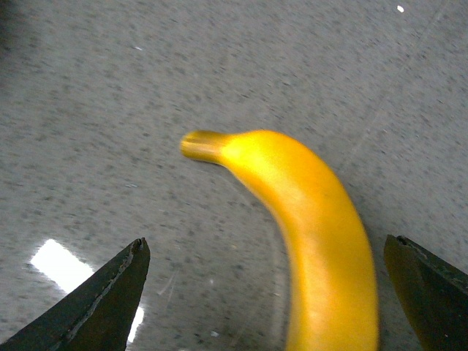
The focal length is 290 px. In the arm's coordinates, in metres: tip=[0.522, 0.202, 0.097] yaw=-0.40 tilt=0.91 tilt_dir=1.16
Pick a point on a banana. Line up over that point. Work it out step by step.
Banana: at (307, 219)
Going straight down, the gripper lands at: (245, 262)
Gap right in the picture ≈ 0.025 m
Gap up in the picture ≈ 0.016 m
Picture right, in the arm's axes = (cos(yaw), sin(yaw)) = (cos(-0.40), sin(-0.40)) = (0.921, -0.389)
Picture up, in the arm's axes = (-sin(yaw), cos(yaw)) = (0.389, 0.921)
Move = gap right × picture right + gap up × picture up = 0.025 × (0.921, -0.389) + 0.016 × (0.389, 0.921) = (0.029, 0.005) m
New position = tip + move = (0.522, 0.202) + (0.029, 0.005) = (0.551, 0.207) m
Distance to move = √(0.029² + 0.005²) = 0.029 m
Lined up before the move (within 0.02 m)? 0.029 ≥ 0.02, so no
